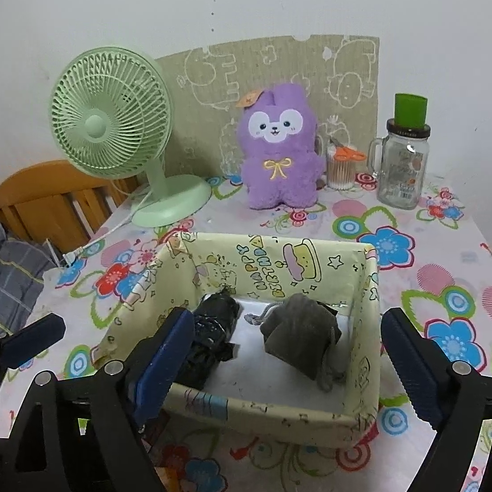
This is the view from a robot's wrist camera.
Operator: Cutting the photo along a vertical line between the green desk fan and the purple plush toy, which half, left or right, would the green desk fan end up in?
a. right
b. left
Robot: b.
Operator: Suppose the green desk fan and the cotton-swab cup were aligned directly in front of the lens, one behind the other. Which would be hidden, the cotton-swab cup or the green desk fan?
a. the green desk fan
b. the cotton-swab cup
Robot: b.
Operator: Measured horizontally, which is nearer the left border of the photo: the cotton-swab cup or the green desk fan?
a. the cotton-swab cup
b. the green desk fan
Robot: b.
Operator: In a camera coordinate system whose z axis points into the scene, would the grey soft pouch sit at a lower z than the purple plush toy?
a. yes
b. no
Robot: a.
Operator: Poking the cotton-swab cup so it moves away from the image's vertical centre line: left or right side?
a. right
b. left
Robot: b.
